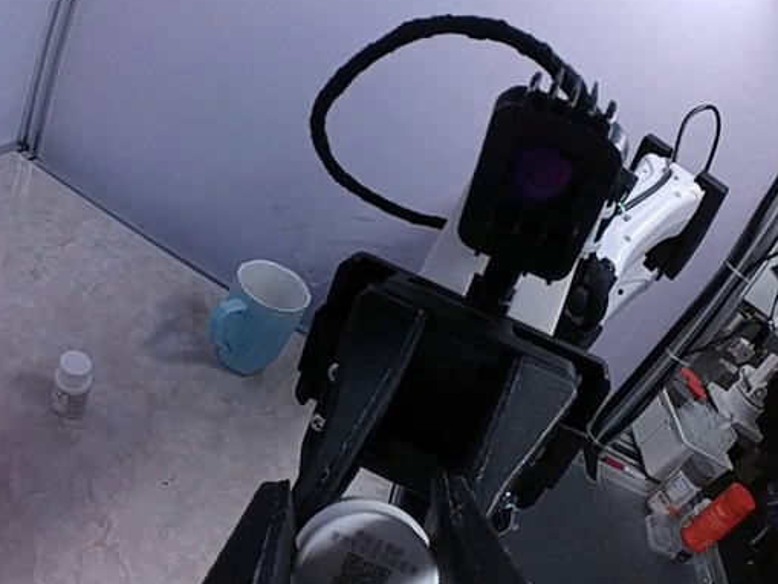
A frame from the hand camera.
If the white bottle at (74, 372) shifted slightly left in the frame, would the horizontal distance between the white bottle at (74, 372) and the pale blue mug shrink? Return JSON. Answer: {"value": "no"}
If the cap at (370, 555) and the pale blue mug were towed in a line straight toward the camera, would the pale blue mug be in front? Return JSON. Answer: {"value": "no"}
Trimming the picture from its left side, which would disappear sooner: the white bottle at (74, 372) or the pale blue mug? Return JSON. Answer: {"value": "the white bottle"}
